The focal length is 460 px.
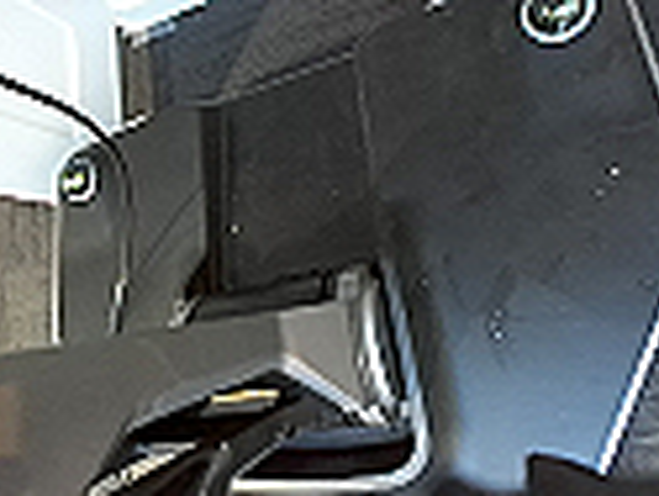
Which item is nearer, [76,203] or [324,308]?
[324,308]

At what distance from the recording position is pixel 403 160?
0.44 m

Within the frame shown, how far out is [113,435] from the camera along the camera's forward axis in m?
0.14

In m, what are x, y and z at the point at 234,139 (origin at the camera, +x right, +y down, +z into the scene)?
(-0.116, -0.132, 0.559)

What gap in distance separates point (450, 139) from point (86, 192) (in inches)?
17.17

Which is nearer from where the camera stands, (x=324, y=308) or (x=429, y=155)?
(x=324, y=308)

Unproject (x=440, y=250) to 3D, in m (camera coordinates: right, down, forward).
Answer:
(0.097, 0.002, 0.411)

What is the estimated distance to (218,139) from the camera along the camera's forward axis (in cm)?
55.2

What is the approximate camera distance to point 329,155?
0.50 meters

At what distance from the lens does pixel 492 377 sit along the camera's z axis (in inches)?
14.90

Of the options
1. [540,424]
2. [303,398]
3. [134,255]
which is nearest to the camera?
[303,398]

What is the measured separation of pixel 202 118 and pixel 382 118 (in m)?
0.22

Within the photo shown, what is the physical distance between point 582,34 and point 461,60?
9.8 centimetres

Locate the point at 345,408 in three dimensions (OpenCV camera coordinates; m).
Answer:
(0.010, 0.108, 0.309)

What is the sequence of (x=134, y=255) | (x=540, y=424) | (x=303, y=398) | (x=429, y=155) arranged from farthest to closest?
(x=134, y=255)
(x=429, y=155)
(x=540, y=424)
(x=303, y=398)

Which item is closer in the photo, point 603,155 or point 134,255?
point 603,155

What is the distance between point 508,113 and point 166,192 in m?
0.37

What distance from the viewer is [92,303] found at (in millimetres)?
537

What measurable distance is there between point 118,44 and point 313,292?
2.373ft

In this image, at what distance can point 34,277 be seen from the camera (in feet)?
2.91

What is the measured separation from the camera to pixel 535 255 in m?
0.39

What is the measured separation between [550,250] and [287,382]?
243 millimetres

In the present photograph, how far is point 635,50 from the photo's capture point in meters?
0.39
